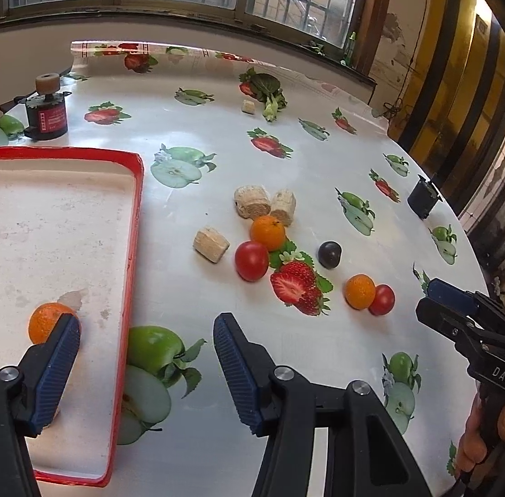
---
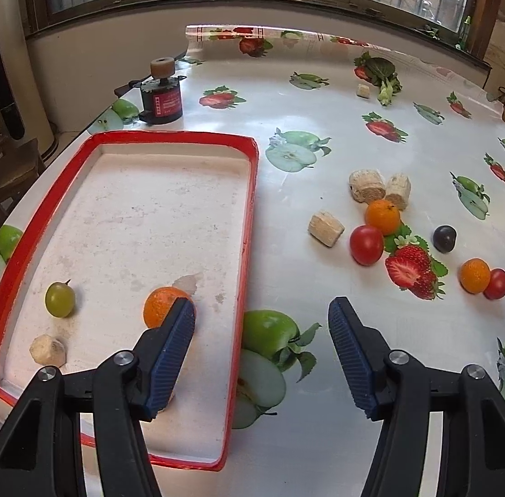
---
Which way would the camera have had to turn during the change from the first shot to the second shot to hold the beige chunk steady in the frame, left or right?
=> Right
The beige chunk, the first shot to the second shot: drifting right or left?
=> Right
